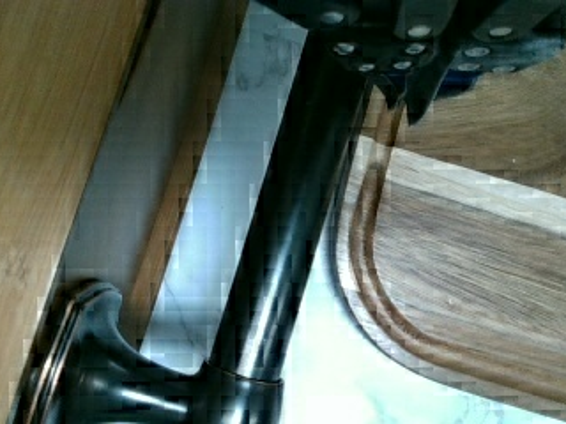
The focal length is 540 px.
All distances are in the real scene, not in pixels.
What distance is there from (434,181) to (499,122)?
0.125 feet

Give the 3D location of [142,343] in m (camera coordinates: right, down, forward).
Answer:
(-0.058, 0.054, 0.226)

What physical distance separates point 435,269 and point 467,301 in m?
0.019

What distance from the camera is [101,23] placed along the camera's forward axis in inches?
4.30

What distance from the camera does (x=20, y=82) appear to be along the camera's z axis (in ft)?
0.357

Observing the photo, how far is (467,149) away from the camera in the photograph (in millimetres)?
230

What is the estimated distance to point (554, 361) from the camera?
0.739 feet

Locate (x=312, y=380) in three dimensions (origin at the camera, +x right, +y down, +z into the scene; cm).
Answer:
(1.2, 6.9, 22.5)

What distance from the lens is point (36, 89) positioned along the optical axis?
10.9 cm

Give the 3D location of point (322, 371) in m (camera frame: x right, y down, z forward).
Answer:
(0.016, 0.066, 0.225)

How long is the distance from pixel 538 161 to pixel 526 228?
2.9 cm

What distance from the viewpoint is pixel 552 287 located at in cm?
22.8

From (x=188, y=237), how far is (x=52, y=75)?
0.417ft

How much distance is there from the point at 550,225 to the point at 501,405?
7.8 centimetres

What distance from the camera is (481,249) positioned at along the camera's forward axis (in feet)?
0.748

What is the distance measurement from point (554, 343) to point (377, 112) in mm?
121

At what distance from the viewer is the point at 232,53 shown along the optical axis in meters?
0.235

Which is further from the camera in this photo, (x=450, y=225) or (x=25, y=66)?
(x=450, y=225)

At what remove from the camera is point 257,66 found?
23.6cm

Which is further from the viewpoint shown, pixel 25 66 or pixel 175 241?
pixel 175 241

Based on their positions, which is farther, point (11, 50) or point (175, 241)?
point (175, 241)
